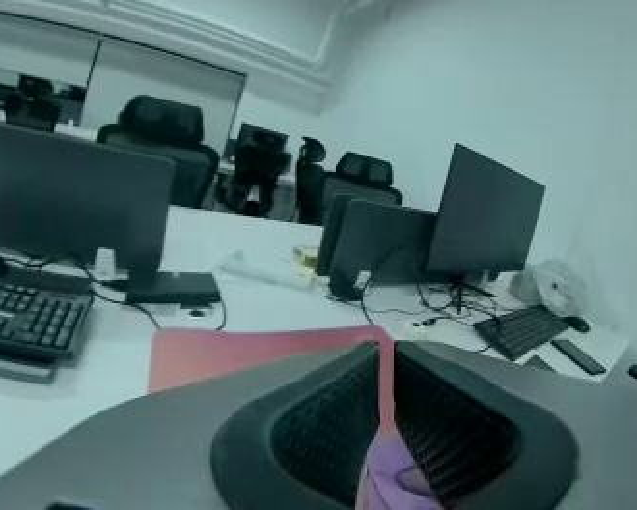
Operator: Please report the distance between the lens and pixel column 537, row 170. Use cm. A rough figure will do.
Robot: 112
Operator: Which is closer to the camera if you compare pixel column 518, row 327 and pixel column 203, row 35?
Robot: pixel column 518, row 327
Operator: Is the camera more than 63 cm away from pixel column 188, row 375? (Y/N)
Robot: N
